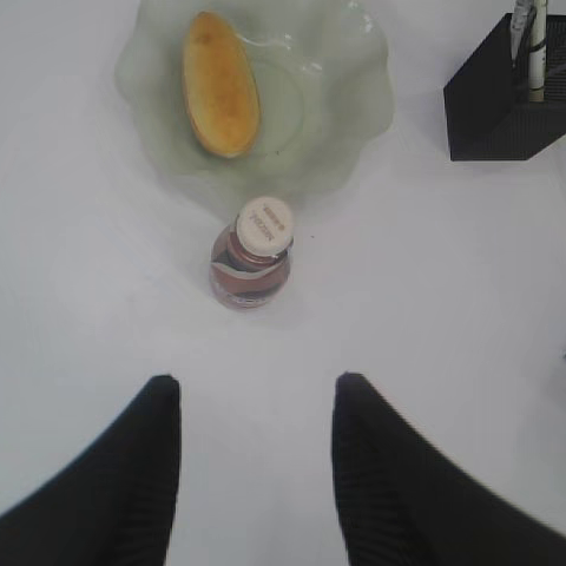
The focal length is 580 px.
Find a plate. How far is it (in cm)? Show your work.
Location: (347, 106)
Opposite edges: (130, 110), (393, 110)
Apparent span = 393 - 130 = 263 px
Actual span ~ 20.6 cm
Distance from the camera = focal length * actual span / apparent span = 580 * 20.6 / 263 = 45.4 cm
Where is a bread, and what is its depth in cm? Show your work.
Location: (219, 83)
Opposite edges: (183, 92), (252, 77)
Apparent span = sqrt((252 - 183)**2 + (92 - 77)**2) = 71 px
Actual span ~ 5.5 cm
Distance from the camera = focal length * actual span / apparent span = 580 * 5.5 / 71 = 44.9 cm
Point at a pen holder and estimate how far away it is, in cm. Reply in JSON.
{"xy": [512, 112], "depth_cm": 42.8}
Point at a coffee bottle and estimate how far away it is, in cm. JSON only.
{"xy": [252, 250], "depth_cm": 32.2}
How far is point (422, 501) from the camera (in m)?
0.074
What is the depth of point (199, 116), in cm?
44.3
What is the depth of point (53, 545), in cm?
6.5
